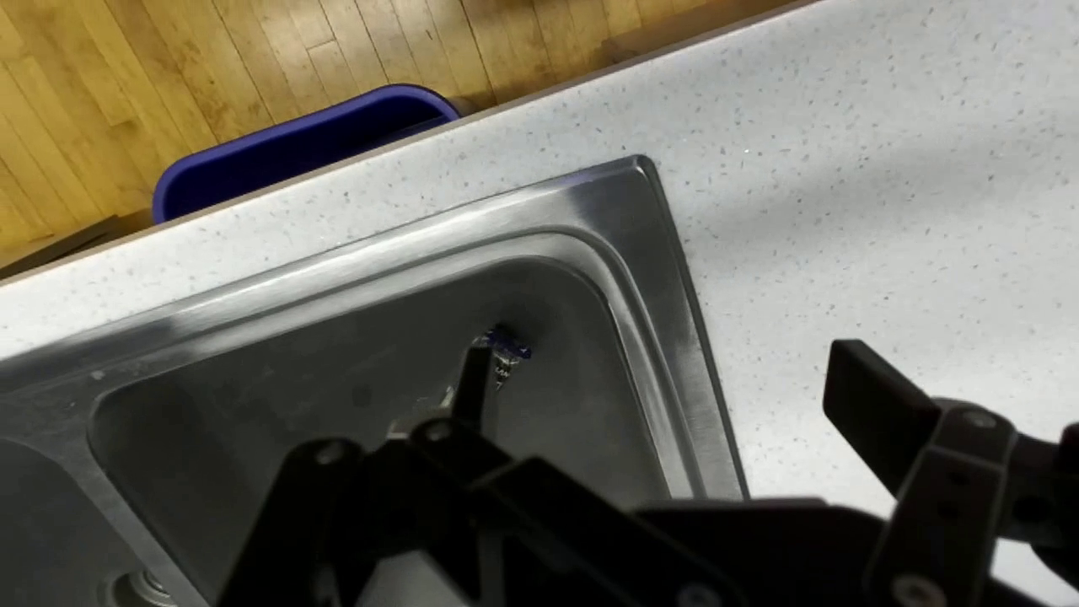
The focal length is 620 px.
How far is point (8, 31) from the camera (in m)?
1.12
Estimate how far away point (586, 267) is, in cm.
34.4
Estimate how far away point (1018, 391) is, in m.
0.38
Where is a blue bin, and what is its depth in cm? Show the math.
Pixel: (399, 110)
Edge pixels: (154, 196), (439, 96)
Apparent span = sqrt((439 - 154)^2 + (196 - 96)^2) = 302 px
Actual span ≈ 34.3 cm
Distance from the camera = focal length * actual span / apparent span = 620 * 34.3 / 302 = 70.4 cm
